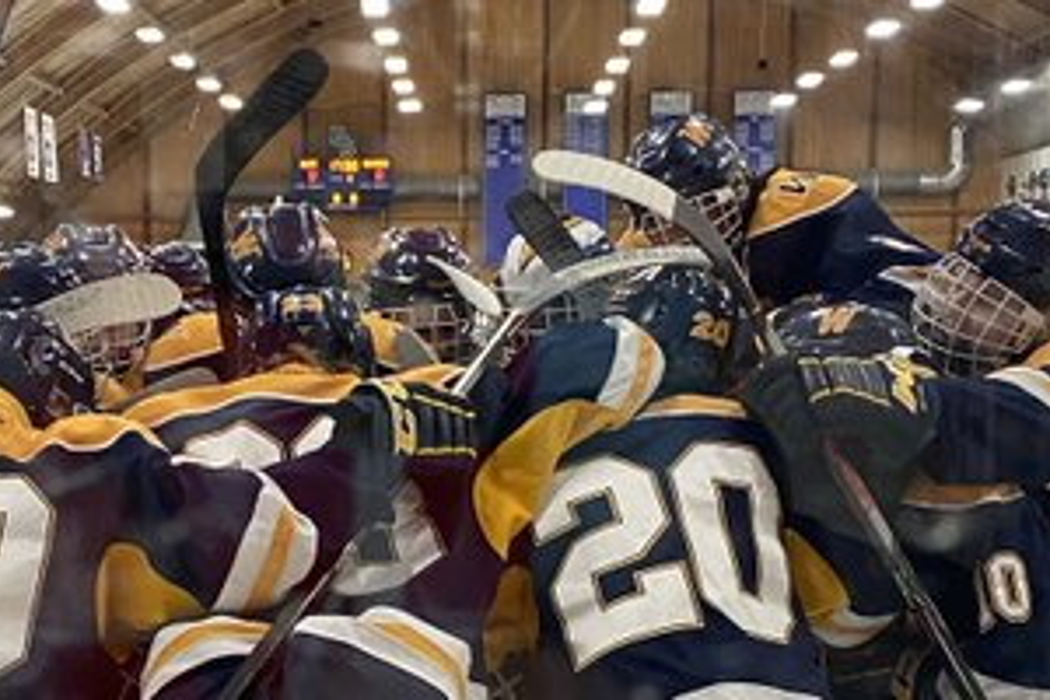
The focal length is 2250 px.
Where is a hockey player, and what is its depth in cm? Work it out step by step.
Pixel: (782, 218)
Edge pixels: (631, 148), (915, 281)
Apparent size = sqrt((915 - 631)^2 + (281 - 148)^2) = 314 px
True size ≈ 48.1 cm
Depth = focal length * true size / apparent size = 2250 * 48.1 / 314 = 344.7 cm
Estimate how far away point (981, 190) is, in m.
3.021
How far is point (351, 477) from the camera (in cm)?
256.7
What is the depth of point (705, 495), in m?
2.593
